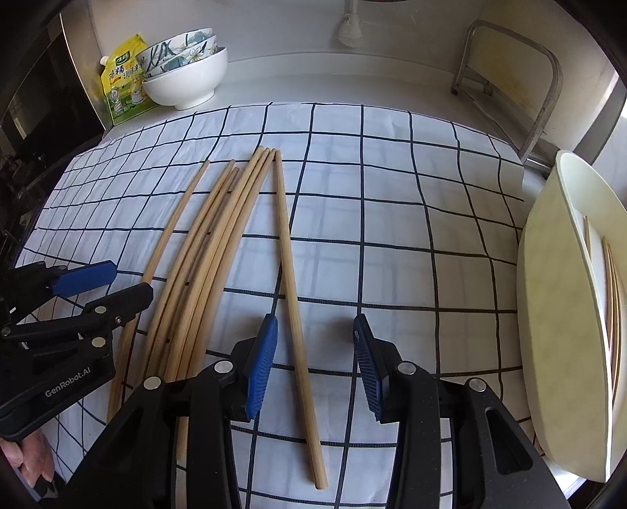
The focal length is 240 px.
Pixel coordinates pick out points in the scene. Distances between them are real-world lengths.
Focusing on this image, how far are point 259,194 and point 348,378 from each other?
0.455 feet

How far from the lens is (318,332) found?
0.125 m

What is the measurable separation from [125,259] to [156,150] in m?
0.145

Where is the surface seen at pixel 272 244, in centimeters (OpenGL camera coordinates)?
(-2.7, 1.4, -15.1)

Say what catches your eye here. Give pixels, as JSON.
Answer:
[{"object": "tray", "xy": [549, 313]}]

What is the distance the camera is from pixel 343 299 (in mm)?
133

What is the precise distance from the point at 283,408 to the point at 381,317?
0.236ft

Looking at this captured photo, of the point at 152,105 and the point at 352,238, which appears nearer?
the point at 352,238

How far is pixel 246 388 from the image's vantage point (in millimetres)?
71

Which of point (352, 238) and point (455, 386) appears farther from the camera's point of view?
point (352, 238)

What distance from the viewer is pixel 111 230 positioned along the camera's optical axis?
0.164 meters

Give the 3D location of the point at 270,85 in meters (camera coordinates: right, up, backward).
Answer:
(-0.066, 0.274, -0.284)

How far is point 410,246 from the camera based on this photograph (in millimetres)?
147

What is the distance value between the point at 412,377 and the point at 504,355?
9.8cm

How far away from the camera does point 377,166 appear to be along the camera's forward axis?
18.3cm

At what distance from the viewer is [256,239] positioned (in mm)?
153

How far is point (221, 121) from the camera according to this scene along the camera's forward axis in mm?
209
